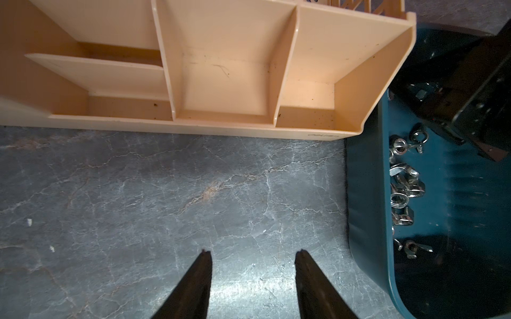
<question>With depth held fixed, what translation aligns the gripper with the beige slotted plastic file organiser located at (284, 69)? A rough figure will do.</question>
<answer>right by 22mm; up by 83mm</answer>
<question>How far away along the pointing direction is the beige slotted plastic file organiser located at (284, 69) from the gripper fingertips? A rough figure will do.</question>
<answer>77mm</answer>
